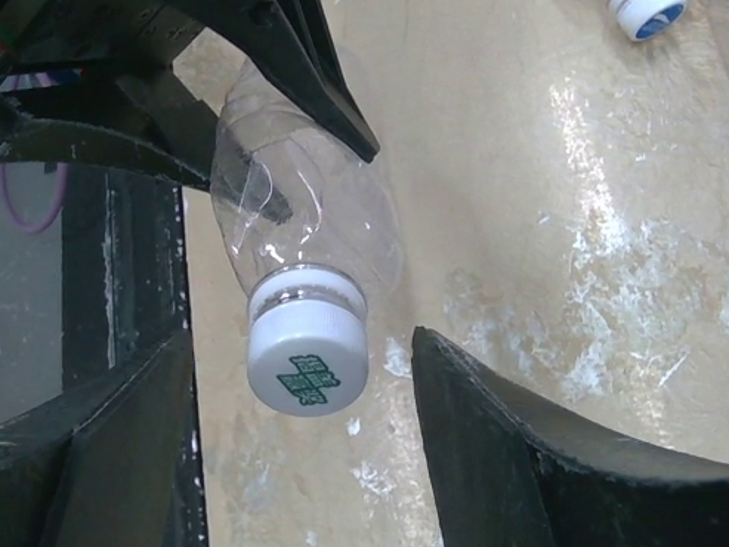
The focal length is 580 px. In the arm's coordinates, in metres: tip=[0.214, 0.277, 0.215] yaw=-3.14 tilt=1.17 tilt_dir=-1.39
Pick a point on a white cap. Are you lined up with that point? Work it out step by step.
White cap: pixel (649, 3)
Where the gripper would land, going straight down: (298, 342)
Gap right in the image: about 0.124 m
Gap up in the image: about 0.190 m
Image right, in the arm's axes = (cos(yaw), sin(yaw)) = (cos(-3.14), sin(-3.14)) = (-1.000, -0.002)
Image up, in the arm's axes = (-sin(yaw), cos(yaw)) = (0.002, -1.000)
Move = gap right * image right + gap up * image up = 0.124 * (-1.000, -0.002) + 0.190 * (0.002, -1.000) = (-0.124, -0.190) m
New position = tip + move = (0.214, 0.277) + (-0.124, -0.190) = (0.090, 0.087) m
Length of the move = sqrt((-0.124)^2 + (-0.190)^2) = 0.227 m
Lined up (within 0.02 m)? 0.227 >= 0.02, so no
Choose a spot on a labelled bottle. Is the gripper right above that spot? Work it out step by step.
Labelled bottle: pixel (308, 219)
Where the gripper would land, going straight down: (298, 342)
Gap right in the image: about 0.002 m
Gap up in the image: about 0.033 m
Image right, in the arm's axes = (cos(yaw), sin(yaw)) = (cos(-3.14), sin(-3.14)) = (-1.000, -0.002)
Image up, in the arm's axes = (-sin(yaw), cos(yaw)) = (0.002, -1.000)
Move = gap right * image right + gap up * image up = 0.002 * (-1.000, -0.002) + 0.033 * (0.002, -1.000) = (-0.002, -0.033) m
New position = tip + move = (0.214, 0.277) + (-0.002, -0.033) = (0.212, 0.244) m
Length of the move = sqrt((-0.002)^2 + (-0.033)^2) = 0.033 m
Lined up (within 0.02 m)? 0.033 >= 0.02, so no
